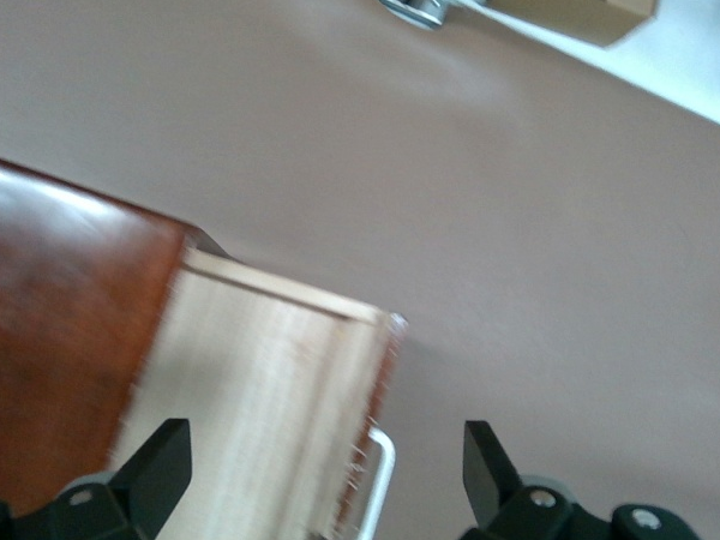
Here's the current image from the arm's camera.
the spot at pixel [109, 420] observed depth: 23.0 centimetres
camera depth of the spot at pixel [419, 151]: 49.2 centimetres
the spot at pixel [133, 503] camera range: 11.4 centimetres
